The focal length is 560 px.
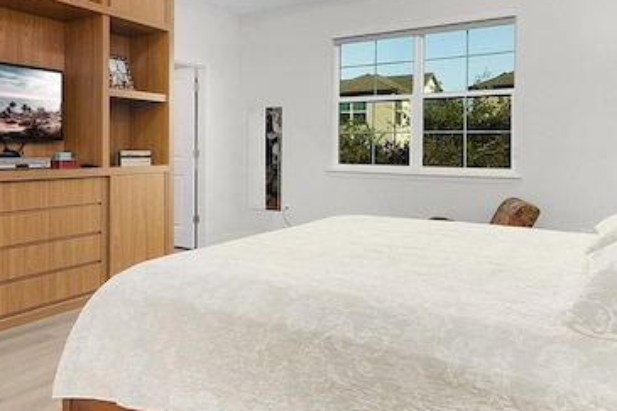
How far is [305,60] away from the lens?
573 centimetres

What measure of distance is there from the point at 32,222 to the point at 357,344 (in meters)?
2.74

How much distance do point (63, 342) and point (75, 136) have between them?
1574mm

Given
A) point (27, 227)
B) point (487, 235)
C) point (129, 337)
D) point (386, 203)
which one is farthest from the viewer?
point (386, 203)

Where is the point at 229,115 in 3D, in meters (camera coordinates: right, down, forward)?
(-0.89, -1.00, 6.05)

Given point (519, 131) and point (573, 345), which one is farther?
point (519, 131)

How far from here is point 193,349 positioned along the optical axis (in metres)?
1.63

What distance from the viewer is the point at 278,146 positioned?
5980mm

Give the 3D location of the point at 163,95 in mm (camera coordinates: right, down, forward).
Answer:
(-1199, -904, 4423)

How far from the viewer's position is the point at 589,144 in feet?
14.8

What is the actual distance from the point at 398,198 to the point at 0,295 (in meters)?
3.43

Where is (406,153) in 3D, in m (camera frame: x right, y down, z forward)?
(0.91, -0.51, 5.38)

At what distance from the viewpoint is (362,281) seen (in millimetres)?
1746

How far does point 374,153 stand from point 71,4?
3.12 meters

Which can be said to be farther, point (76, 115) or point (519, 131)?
point (519, 131)

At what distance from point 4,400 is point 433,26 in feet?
14.3

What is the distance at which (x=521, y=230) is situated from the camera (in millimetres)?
2971

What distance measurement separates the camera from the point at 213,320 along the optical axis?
1625 mm

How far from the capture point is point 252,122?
6.08m

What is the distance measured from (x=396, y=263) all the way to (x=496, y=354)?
782 millimetres

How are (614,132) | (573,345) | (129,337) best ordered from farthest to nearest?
(614,132) → (129,337) → (573,345)

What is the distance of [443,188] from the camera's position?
16.7 feet

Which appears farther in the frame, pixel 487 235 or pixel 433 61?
pixel 433 61
